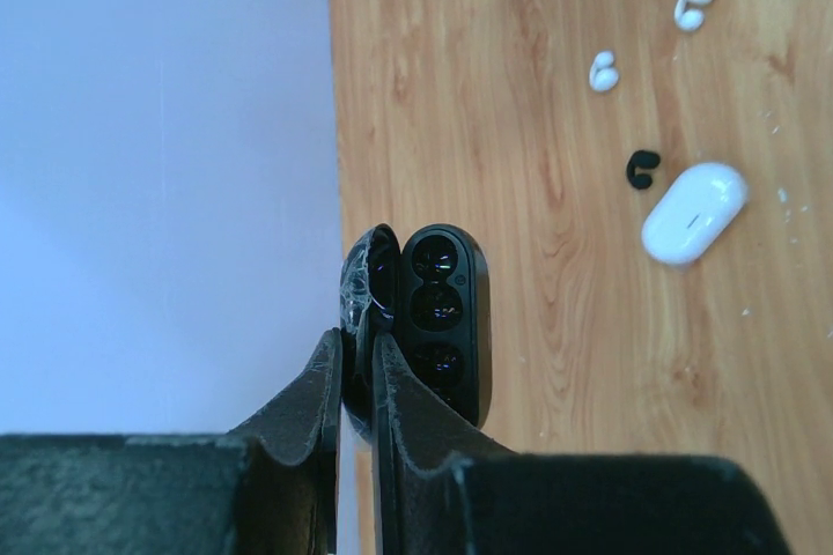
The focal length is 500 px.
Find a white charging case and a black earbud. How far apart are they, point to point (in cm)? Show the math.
White charging case: at (701, 202), depth ≈ 29.8 cm
Black earbud: at (643, 161), depth ≈ 34.2 cm
Gap across the image ≈ 3.7 cm
Depth gap = 34.2 - 29.8 = 4.4 cm
Straight-line distance = sqrt(gap across the image^2 + depth gap^2) = sqrt(3.7^2 + 4.4^2) = 5.7 cm
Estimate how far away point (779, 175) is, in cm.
28.6
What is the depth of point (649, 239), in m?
0.326
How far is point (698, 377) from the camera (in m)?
0.321
